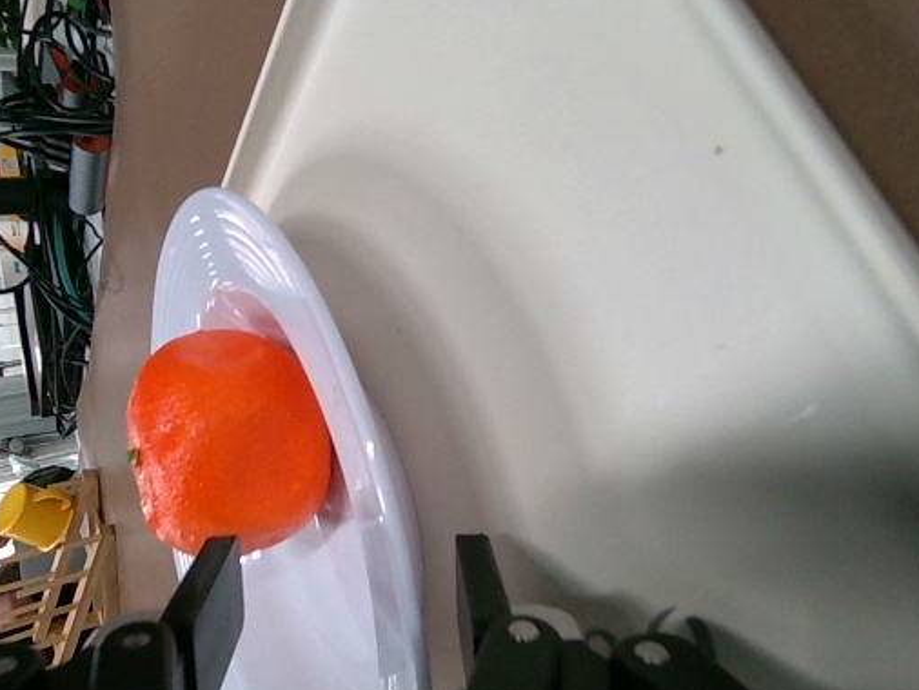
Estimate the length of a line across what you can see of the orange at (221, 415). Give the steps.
Physical span ≈ 7.1 cm
Edges: (200, 333), (256, 549)
Span in the image = √((256 − 200)² + (549 − 333)²) = 223 px
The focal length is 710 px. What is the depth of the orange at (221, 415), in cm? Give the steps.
Depth = focal length × physical span ÷ span in the image = 710 × 7.1 ÷ 223 = 22.6 cm
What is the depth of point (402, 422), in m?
0.20
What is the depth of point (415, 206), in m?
0.18
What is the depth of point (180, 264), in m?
0.26
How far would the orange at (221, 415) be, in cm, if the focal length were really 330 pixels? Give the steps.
Depth = focal length × physical span ÷ span in the image = 330 × 7.1 ÷ 223 = 10.5 cm
